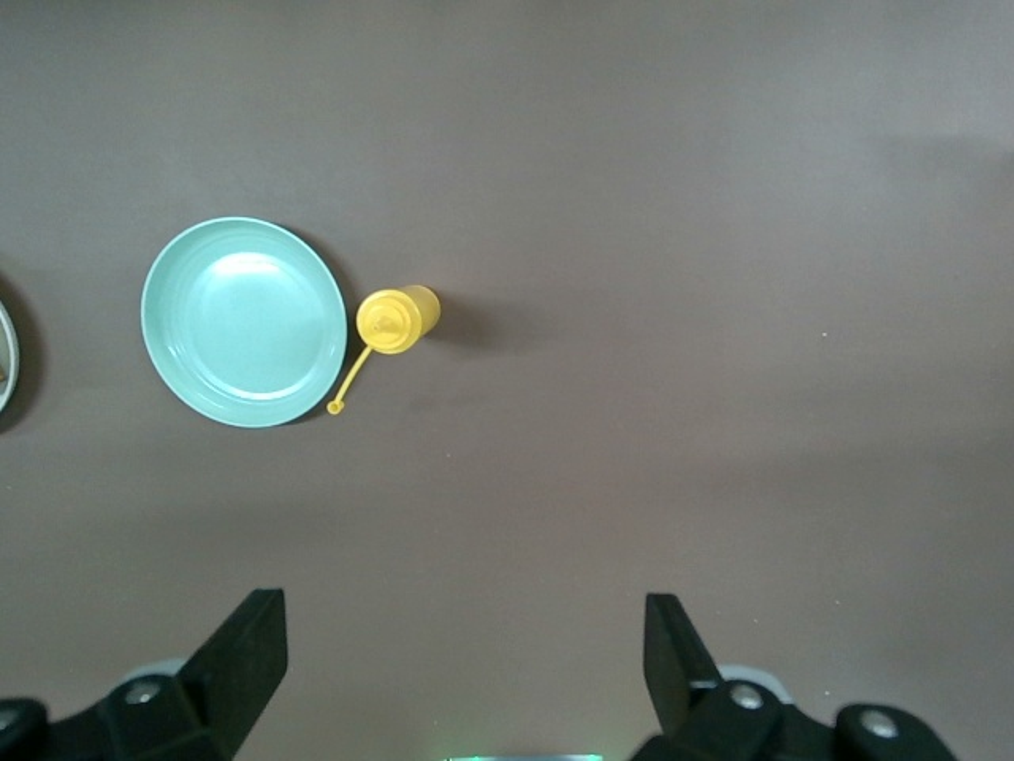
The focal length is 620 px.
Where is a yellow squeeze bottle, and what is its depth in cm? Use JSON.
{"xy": [396, 317], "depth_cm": 44.2}
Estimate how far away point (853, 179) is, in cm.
55.0
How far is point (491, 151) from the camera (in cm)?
55.9
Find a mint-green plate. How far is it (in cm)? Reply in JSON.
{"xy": [241, 321], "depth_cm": 59.6}
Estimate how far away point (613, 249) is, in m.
0.572
